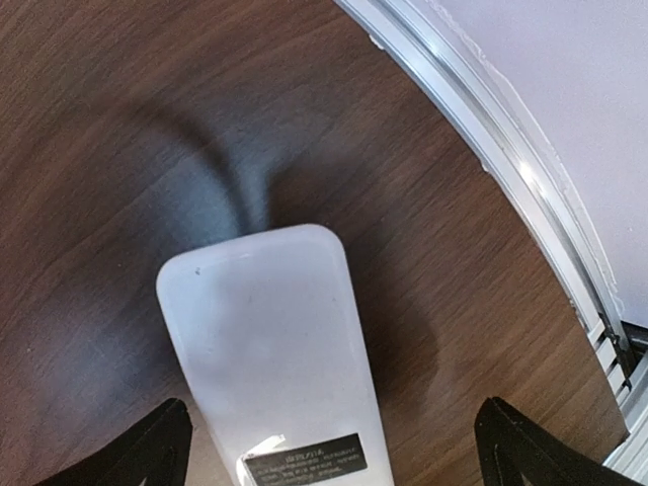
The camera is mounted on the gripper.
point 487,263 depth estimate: 0.118m.
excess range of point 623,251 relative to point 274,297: 0.066m.
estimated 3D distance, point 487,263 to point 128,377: 0.137m.
